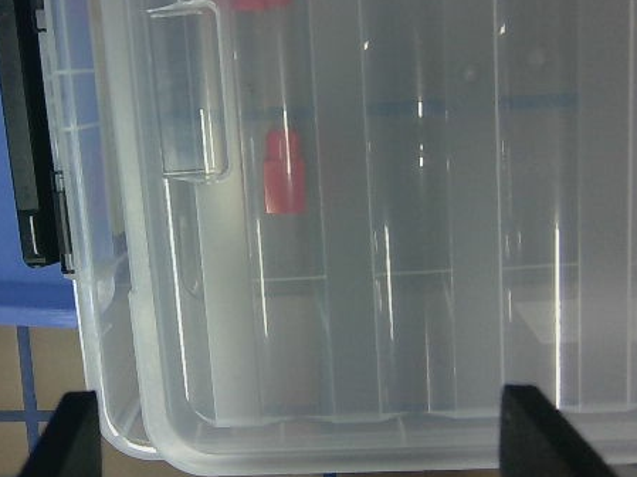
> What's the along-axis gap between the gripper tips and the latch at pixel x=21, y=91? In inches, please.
Along where the gripper points, the separation between its tips and the latch at pixel x=21, y=91 is 7.3 in.
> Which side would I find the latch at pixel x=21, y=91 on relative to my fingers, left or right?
With the gripper as reference, the latch at pixel x=21, y=91 sits to the left.
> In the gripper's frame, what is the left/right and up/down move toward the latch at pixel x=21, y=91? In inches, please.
To center the latch at pixel x=21, y=91 on the tool axis, the gripper moves 5.0 in left and 3.0 in up.
